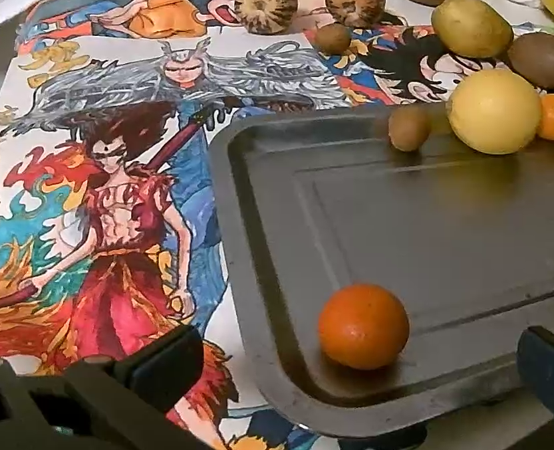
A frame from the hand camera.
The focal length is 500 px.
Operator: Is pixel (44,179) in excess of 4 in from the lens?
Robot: Yes
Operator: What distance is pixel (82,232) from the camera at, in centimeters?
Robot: 23.9 cm
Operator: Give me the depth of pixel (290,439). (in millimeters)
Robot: 178 mm
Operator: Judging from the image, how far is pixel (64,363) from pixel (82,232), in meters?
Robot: 0.075 m
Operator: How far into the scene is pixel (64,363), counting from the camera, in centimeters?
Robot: 18.7 cm
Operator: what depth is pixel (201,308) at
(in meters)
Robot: 0.216 m
